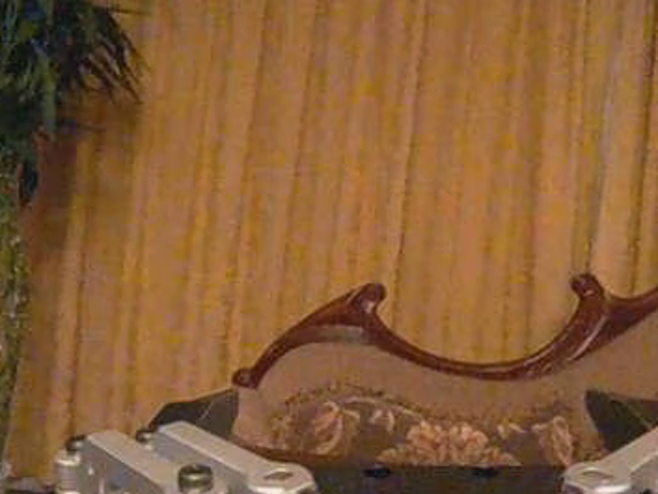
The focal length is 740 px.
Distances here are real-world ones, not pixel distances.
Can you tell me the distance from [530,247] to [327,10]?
1.043 meters

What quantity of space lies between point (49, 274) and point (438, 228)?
131.7cm

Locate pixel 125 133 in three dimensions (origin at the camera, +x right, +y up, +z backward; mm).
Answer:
(-679, 383, -2505)

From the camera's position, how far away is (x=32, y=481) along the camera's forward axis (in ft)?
8.420

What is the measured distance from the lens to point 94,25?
186.1 cm

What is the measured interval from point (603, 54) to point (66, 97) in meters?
1.801

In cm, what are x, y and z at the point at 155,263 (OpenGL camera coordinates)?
(-58.1, -5.6, -252.1)

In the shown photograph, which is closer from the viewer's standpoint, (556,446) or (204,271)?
(556,446)

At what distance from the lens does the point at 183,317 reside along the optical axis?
2.530 metres

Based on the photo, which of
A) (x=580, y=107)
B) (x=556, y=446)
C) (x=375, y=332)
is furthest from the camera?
(x=580, y=107)

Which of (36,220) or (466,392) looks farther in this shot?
(36,220)

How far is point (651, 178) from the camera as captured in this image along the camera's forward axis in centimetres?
235.8

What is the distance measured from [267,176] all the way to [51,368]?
3.192ft

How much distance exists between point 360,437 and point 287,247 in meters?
0.975

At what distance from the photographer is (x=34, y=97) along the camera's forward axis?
1.863 metres

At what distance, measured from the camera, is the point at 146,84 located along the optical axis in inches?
98.47

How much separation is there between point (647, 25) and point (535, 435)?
1.491 meters

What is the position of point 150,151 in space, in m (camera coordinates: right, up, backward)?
(-0.598, 0.320, -2.504)

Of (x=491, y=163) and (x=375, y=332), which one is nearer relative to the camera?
(x=375, y=332)

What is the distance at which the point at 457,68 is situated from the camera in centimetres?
241.6

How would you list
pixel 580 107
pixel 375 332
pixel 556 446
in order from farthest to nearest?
pixel 580 107 > pixel 375 332 > pixel 556 446

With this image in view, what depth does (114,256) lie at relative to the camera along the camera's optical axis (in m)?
2.520

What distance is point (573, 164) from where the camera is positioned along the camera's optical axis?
7.792 feet
